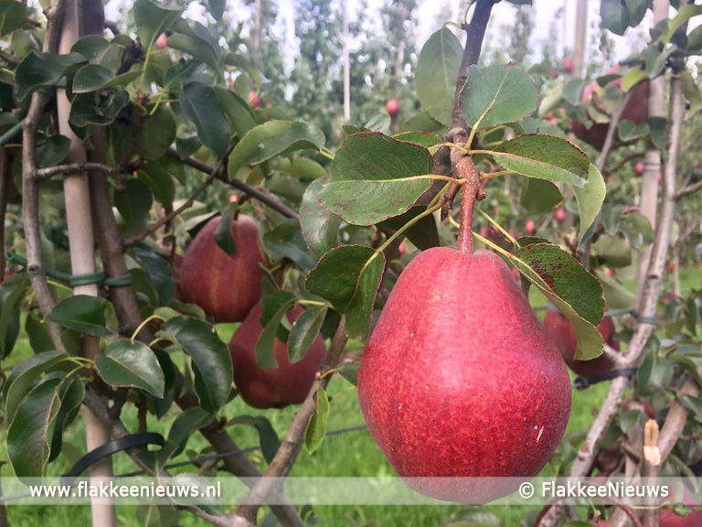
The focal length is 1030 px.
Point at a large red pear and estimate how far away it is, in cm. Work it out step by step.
Pixel: (462, 380)
Endpoints: (441, 248), (483, 502)
Apparent size = sqrt((483 - 441)**2 + (502 - 248)**2) = 257 px
True size ~ 11.0 cm
Distance from the camera = focal length * true size / apparent size = 1030 * 11.0 / 257 = 44.1 cm
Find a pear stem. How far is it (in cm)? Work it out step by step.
Pixel: (466, 198)
Endpoints: (465, 155), (467, 253)
Apparent size = sqrt((467 - 465)**2 + (253 - 155)**2) = 98 px
True size ~ 4.2 cm
Distance from the camera = focal length * true size / apparent size = 1030 * 4.2 / 98 = 44.1 cm
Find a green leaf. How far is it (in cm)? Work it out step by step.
Pixel: (567, 292)
Endpoints: (534, 243), (601, 351)
Apparent size = sqrt((601 - 534)**2 + (351 - 243)**2) = 127 px
True size ~ 5.3 cm
Distance from the camera = focal length * true size / apparent size = 1030 * 5.3 / 127 = 43.0 cm
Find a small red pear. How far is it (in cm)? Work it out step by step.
Pixel: (224, 271)
Endpoints: (215, 320), (239, 214)
Apparent size = sqrt((239 - 215)**2 + (320 - 214)**2) = 109 px
True size ~ 7.7 cm
Distance from the camera = focal length * true size / apparent size = 1030 * 7.7 / 109 = 72.8 cm
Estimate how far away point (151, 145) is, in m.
0.655
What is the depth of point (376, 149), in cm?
42.8
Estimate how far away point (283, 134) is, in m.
0.555
